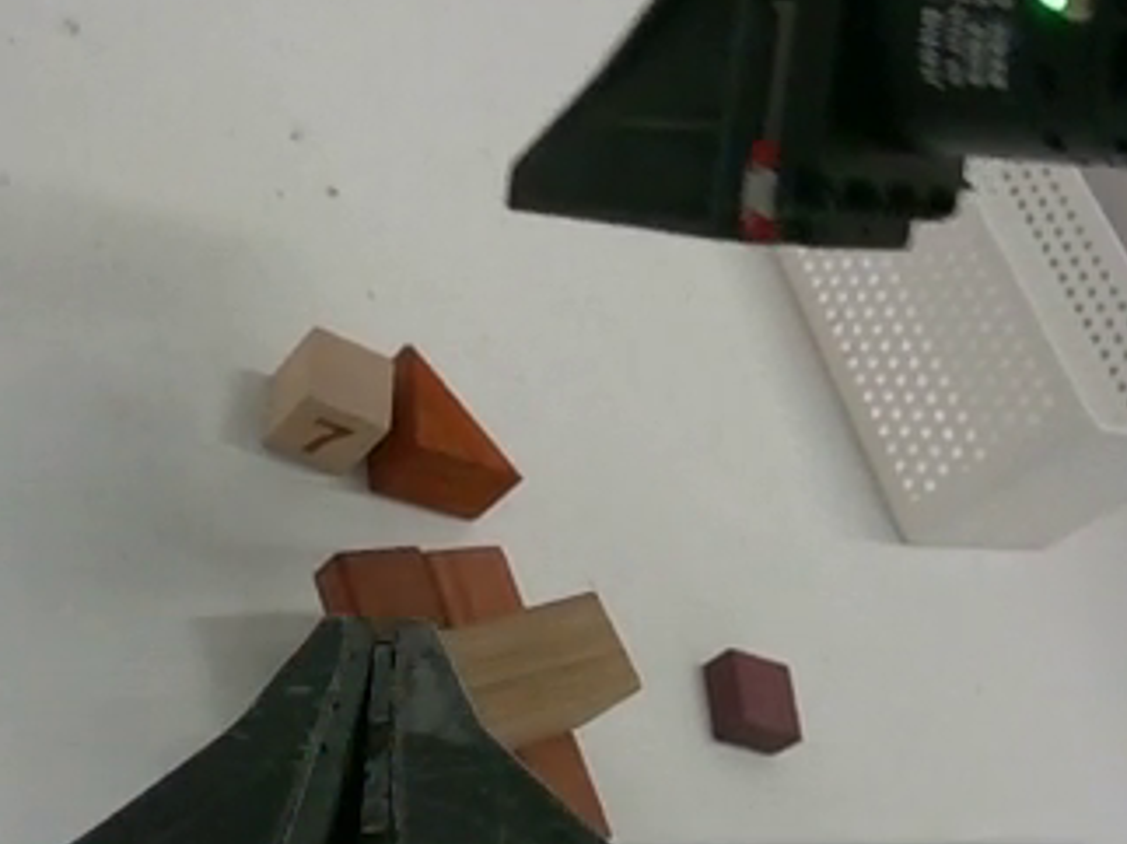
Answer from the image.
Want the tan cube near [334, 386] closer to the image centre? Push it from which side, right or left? left
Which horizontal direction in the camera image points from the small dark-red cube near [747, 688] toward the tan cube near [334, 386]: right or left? left
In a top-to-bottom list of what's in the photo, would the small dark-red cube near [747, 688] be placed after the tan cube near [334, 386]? yes
